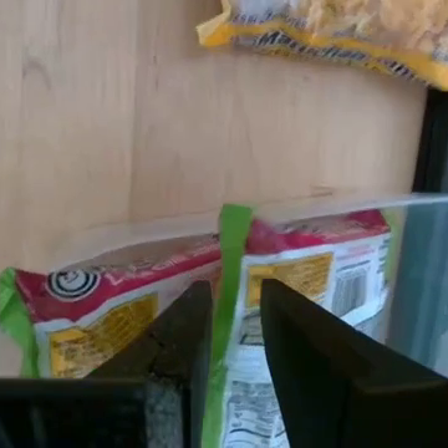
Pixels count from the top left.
Lateral shift needed to align the end effector with the yellow packet at [410, 39]? Answer in a sentence.

The lateral offset of the yellow packet at [410, 39] from the gripper fingertips is 8.2 centimeters right.

how far do I still have to push forward to be even with the yellow packet at [410, 39]
Answer in a sentence.

For the fingertips to be even with the yellow packet at [410, 39], the arm must advance 9.4 centimeters.

